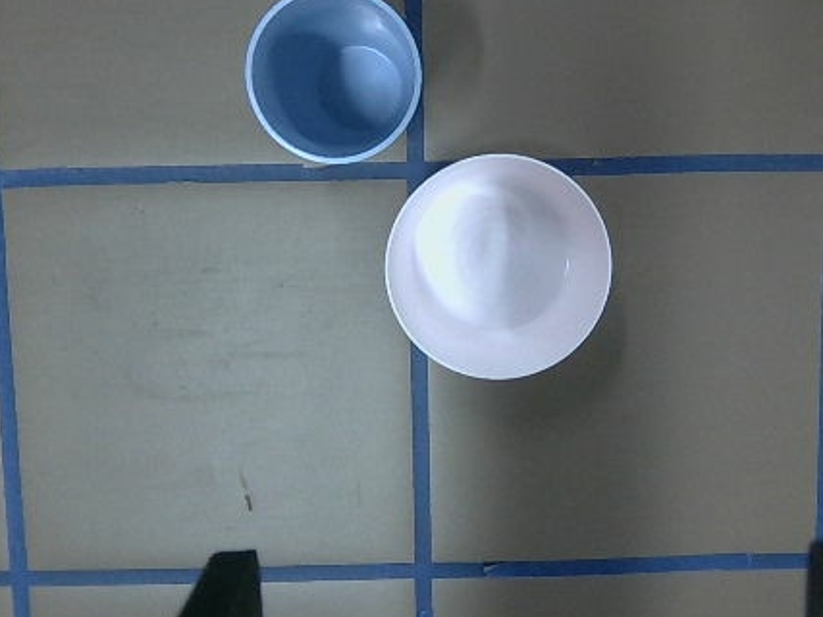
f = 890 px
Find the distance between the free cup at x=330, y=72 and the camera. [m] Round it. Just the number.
0.50
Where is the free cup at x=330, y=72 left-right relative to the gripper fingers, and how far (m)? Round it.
left 0.09
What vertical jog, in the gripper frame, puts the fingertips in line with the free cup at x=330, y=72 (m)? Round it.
up 0.11
